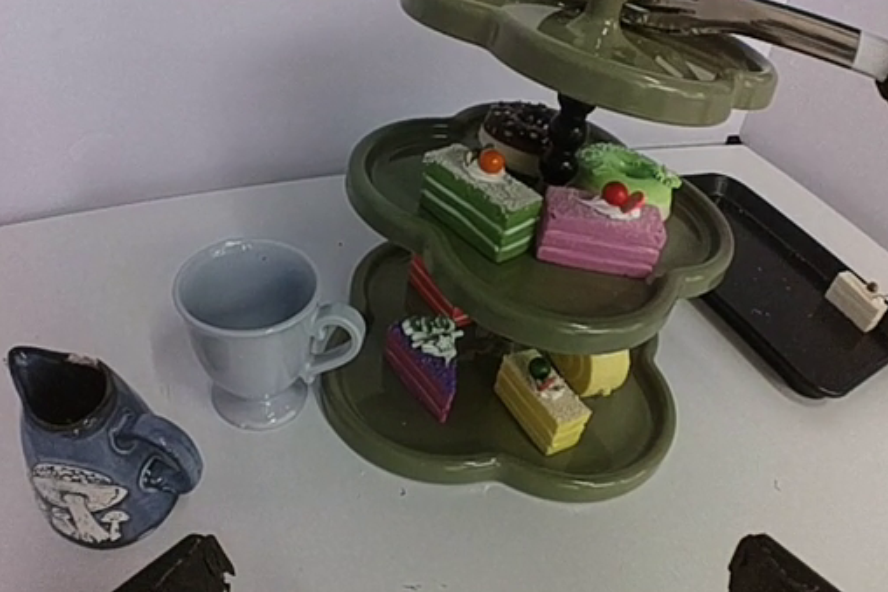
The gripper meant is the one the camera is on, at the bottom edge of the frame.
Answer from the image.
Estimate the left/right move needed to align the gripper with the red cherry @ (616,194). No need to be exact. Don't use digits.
Seven centimetres to the right.

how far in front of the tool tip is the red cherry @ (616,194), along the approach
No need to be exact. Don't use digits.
Twenty-three centimetres.

